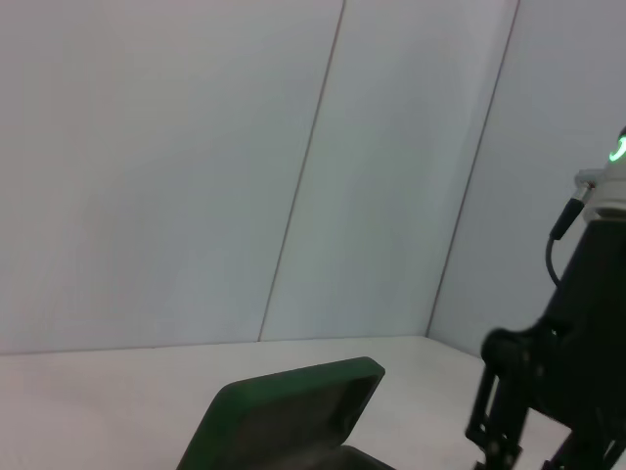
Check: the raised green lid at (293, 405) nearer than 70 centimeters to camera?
yep
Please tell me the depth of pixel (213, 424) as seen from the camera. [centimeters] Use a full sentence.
From where the picture was taken, pixel (213, 424) is about 26.6 centimeters away.
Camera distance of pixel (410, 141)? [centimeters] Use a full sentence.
Pixel (410, 141) lies at roughly 76.1 centimeters from the camera.
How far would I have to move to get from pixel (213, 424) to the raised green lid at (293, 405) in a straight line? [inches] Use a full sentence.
The estimated distance from the raised green lid at (293, 405) to pixel (213, 424) is 2.2 inches.
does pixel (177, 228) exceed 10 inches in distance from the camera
yep
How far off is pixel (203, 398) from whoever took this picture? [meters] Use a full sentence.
The depth of pixel (203, 398) is 0.468 meters.
